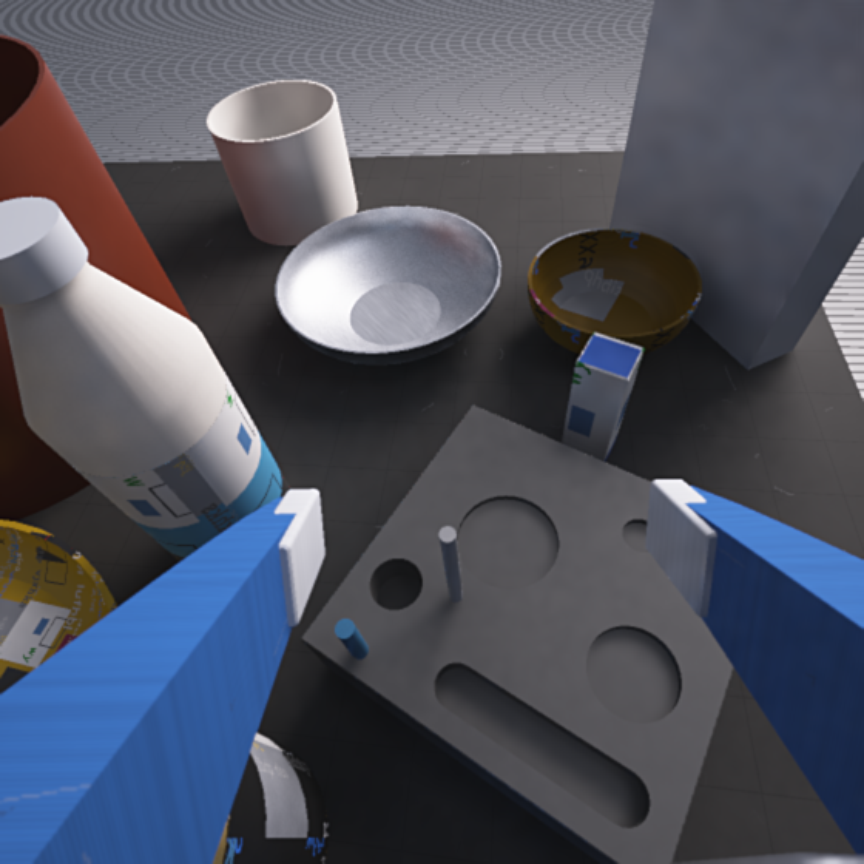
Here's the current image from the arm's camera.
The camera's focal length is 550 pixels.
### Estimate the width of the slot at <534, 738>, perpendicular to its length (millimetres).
17

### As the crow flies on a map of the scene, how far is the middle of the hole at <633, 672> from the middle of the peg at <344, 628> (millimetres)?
101

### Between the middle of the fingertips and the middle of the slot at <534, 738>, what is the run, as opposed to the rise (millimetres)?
36

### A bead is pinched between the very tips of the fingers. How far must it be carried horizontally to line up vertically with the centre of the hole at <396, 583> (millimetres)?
42

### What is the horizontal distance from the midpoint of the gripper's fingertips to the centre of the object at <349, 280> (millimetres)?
241

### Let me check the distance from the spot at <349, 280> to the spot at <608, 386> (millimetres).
227

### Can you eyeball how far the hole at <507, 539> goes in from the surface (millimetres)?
3

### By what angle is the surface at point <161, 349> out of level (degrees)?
64

